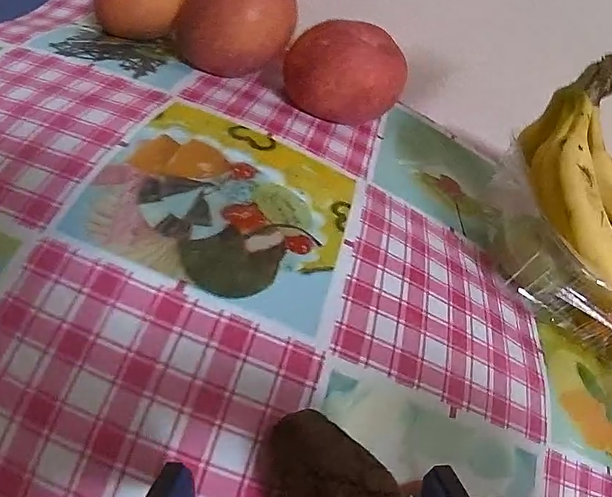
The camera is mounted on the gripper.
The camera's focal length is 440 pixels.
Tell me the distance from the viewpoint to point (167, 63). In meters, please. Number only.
0.27
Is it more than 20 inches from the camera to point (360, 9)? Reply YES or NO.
NO
